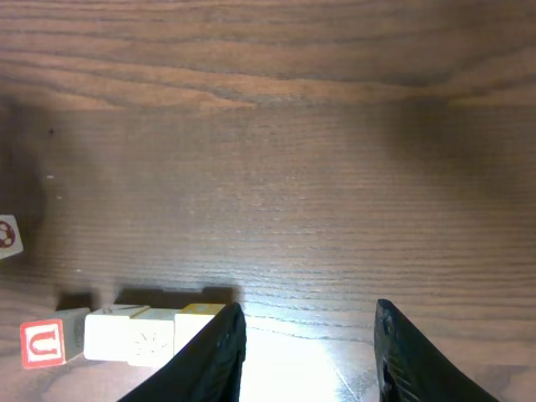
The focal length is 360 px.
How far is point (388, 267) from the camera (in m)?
0.254
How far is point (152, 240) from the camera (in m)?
0.269
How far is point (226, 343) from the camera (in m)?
0.073
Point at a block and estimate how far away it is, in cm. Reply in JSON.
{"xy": [51, 335], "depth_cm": 23.8}
